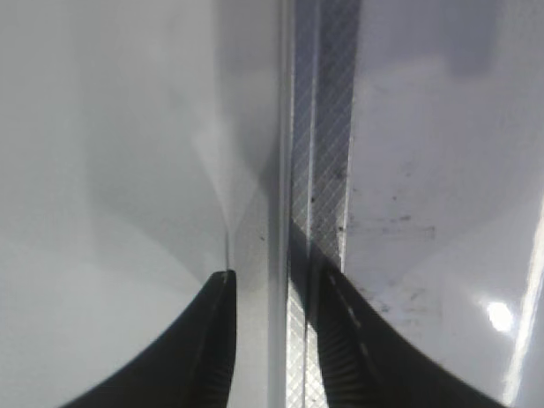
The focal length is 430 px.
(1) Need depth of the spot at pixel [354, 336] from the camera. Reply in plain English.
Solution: Approximately 85 mm.
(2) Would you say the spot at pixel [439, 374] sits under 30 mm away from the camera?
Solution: no
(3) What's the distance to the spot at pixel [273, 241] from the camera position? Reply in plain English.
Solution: About 121 mm.
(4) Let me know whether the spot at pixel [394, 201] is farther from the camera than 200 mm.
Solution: no
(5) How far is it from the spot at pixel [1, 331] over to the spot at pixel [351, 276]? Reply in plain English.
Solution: It comes to 97 mm.
